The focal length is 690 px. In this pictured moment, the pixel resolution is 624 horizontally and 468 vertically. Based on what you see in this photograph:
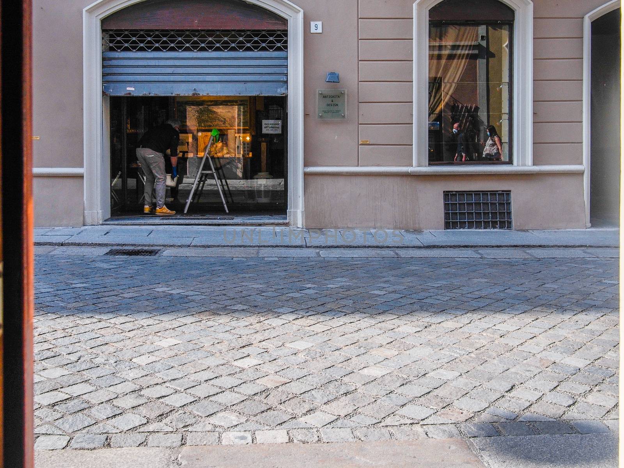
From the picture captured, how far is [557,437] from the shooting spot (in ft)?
10.4

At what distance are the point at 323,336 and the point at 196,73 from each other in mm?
7743

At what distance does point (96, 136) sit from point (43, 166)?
98 centimetres

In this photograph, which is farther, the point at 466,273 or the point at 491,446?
the point at 466,273

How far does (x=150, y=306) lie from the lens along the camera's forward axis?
19.5 feet

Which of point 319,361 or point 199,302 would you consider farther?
point 199,302

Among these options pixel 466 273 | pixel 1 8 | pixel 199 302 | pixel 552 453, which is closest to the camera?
pixel 1 8

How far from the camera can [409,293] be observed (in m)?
6.57

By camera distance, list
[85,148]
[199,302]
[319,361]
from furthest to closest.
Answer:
[85,148], [199,302], [319,361]

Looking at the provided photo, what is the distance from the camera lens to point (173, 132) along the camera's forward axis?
12312 millimetres

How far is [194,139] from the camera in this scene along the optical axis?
1327cm

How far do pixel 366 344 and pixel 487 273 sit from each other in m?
3.37

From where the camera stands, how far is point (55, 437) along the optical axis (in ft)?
10.3

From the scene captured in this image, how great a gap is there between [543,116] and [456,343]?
761 cm

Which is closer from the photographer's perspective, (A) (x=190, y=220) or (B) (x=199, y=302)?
(B) (x=199, y=302)

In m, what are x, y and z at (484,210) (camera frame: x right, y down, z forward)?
(2.86, -0.40, 11.50)

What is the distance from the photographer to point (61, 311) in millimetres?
5668

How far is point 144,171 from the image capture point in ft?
40.5

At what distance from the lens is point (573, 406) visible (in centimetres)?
358

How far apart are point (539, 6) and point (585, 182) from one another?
2972 millimetres

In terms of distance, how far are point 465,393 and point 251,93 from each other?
870 cm

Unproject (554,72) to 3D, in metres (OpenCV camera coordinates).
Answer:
(3.98, -2.64, 11.34)

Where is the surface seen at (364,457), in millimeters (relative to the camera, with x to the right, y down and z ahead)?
(226, 962, 2975)
